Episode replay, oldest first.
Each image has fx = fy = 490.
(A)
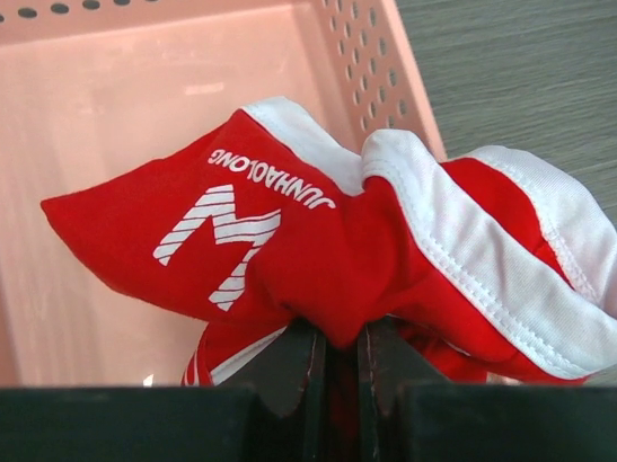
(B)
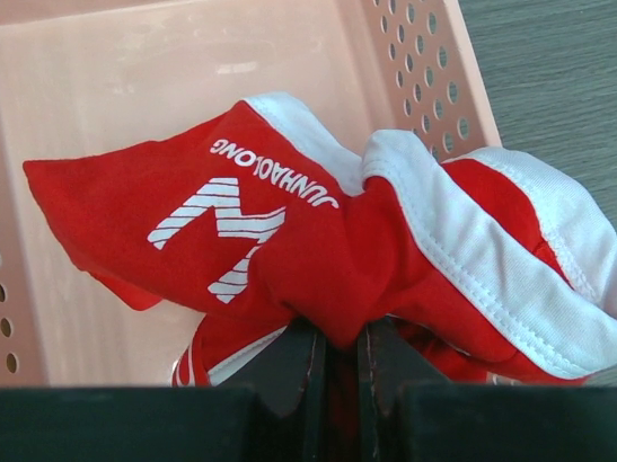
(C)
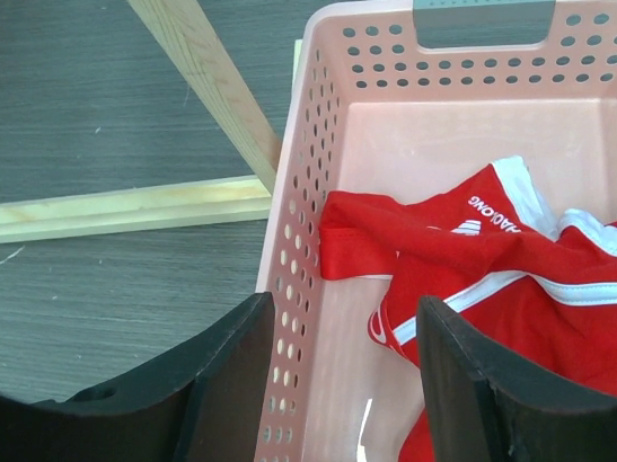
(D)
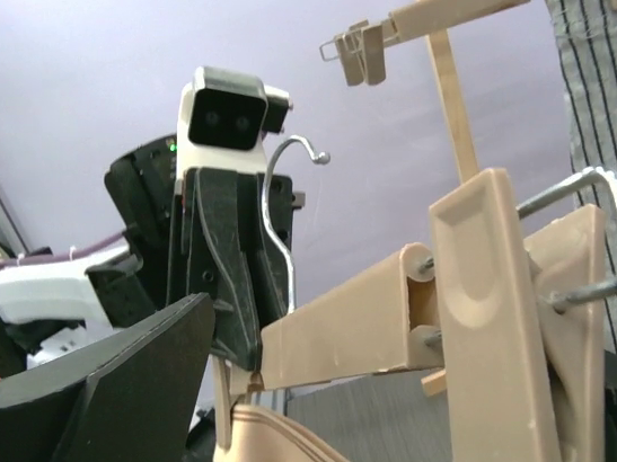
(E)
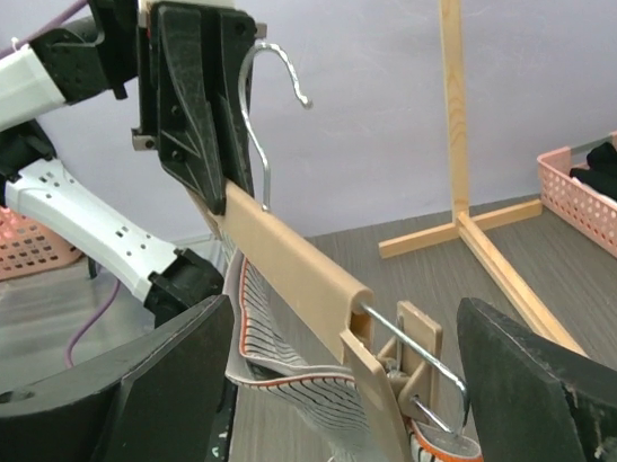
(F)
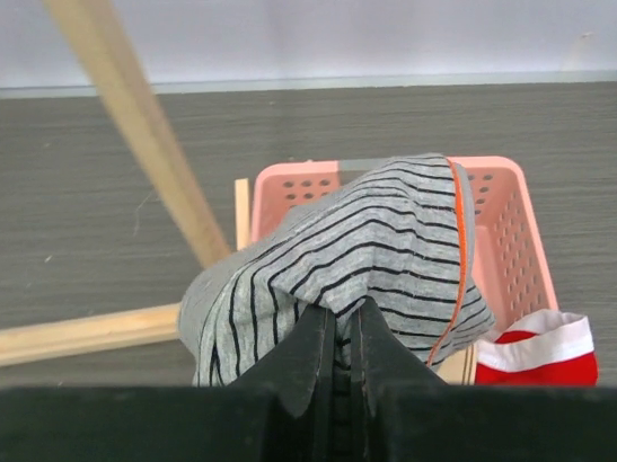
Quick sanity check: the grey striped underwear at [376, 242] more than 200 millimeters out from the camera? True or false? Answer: False.
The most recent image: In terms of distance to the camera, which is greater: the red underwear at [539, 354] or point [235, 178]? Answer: Point [235, 178].
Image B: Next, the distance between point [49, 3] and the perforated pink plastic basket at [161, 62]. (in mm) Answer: Approx. 56 millimeters.
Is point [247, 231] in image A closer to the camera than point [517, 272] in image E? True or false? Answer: True.
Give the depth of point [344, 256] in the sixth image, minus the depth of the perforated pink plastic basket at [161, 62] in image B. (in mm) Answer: -120 millimeters.
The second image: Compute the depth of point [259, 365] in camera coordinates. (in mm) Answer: Approx. 90 millimeters.
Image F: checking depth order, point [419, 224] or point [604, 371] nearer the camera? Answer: Point [419, 224].
